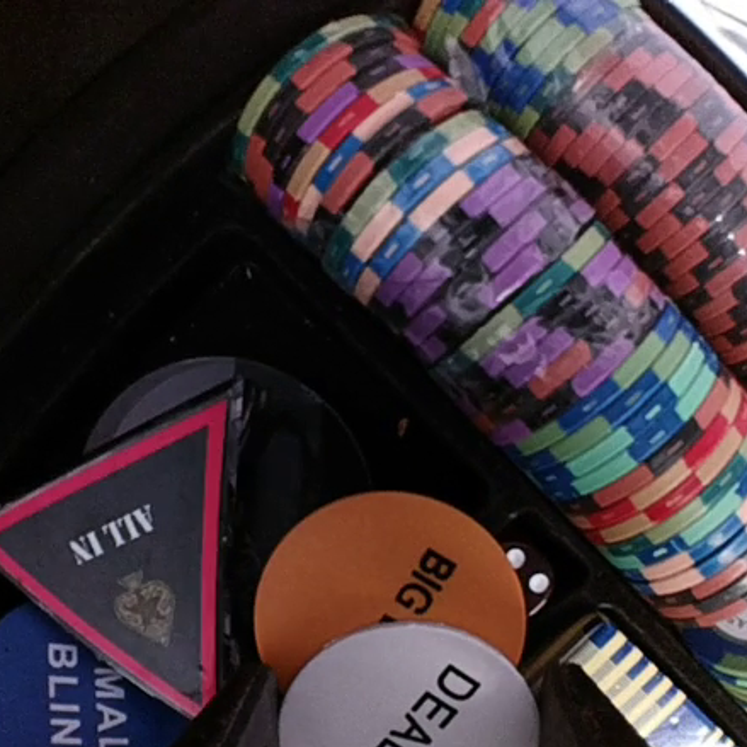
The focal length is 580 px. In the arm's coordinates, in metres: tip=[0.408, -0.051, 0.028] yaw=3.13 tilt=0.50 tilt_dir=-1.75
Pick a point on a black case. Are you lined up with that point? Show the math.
Black case: at (101, 262)
Going straight down, the gripper lands at: (410, 693)
Error right in the image ~ -0.051 m
Error up in the image ~ 0.073 m
Image right, in the arm's axes = (cos(yaw), sin(yaw)) = (cos(3.13), sin(3.13)) = (-1.000, 0.012)
Image up, in the arm's axes = (-sin(yaw), cos(yaw)) = (-0.012, -1.000)
Move = error right * image right + error up * image up = -0.051 * (-1.000, 0.012) + 0.073 * (-0.012, -1.000) = (0.050, -0.074) m
New position = tip + move = (0.408, -0.051) + (0.050, -0.074) = (0.458, -0.125) m
Distance to move = sqrt(0.050**2 + (-0.074)**2) = 0.089 m
Lined up (within 0.02 m)? 0.089 >= 0.02, so no
